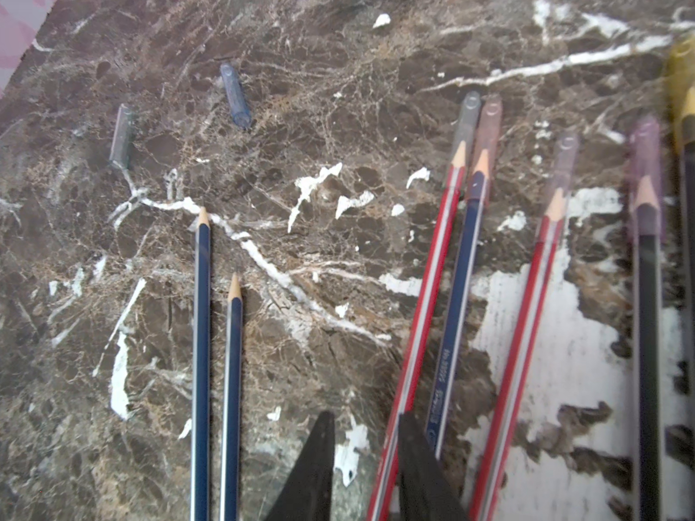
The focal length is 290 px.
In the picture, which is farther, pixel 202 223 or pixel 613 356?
pixel 202 223

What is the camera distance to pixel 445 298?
122mm

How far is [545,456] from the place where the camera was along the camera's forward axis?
9.8 cm

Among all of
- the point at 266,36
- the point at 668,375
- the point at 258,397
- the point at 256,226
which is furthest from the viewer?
the point at 266,36

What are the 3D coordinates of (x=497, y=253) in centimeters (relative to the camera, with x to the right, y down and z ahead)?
(6.4, -0.3, 12.0)

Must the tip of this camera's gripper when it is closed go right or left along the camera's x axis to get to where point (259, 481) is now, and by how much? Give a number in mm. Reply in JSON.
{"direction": "left", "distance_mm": 43}

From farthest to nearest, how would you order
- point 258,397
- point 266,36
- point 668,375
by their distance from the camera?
point 266,36 → point 258,397 → point 668,375

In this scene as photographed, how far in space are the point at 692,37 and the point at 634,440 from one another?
151 millimetres

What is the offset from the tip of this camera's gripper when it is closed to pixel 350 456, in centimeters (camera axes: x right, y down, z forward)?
(-0.4, 2.3, 2.3)

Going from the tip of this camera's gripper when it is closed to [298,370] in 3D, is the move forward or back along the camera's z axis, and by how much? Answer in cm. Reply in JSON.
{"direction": "forward", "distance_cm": 3.9}

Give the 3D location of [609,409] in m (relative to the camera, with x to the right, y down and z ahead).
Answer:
(0.090, 0.048, 0.095)

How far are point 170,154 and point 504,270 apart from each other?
212 mm

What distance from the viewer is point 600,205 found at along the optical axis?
112mm

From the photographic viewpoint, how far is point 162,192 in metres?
0.19

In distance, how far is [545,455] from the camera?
9.8cm

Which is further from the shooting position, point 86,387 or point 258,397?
point 86,387

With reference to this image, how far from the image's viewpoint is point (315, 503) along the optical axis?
0.06 m

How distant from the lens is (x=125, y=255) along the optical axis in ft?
0.62

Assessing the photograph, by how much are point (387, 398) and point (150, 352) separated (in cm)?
13.1

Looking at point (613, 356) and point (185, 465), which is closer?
point (613, 356)

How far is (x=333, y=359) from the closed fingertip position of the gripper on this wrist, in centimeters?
3.9

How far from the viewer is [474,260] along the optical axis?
0.12 m

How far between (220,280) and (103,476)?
0.347ft

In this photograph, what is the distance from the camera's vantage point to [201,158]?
0.625 ft

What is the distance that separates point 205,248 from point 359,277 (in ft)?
0.29

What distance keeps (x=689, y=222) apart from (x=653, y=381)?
5.5 cm

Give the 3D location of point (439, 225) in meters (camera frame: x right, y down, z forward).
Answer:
(0.040, -0.014, 0.125)
